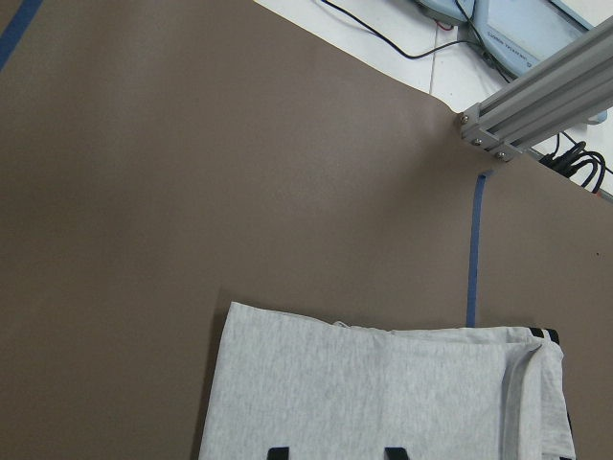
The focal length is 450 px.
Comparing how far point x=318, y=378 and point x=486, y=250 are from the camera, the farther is point x=486, y=250.
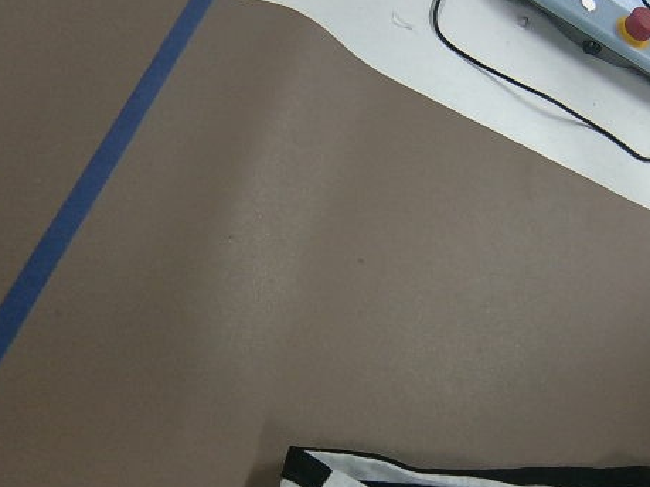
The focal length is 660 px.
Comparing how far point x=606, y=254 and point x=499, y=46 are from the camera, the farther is point x=499, y=46.
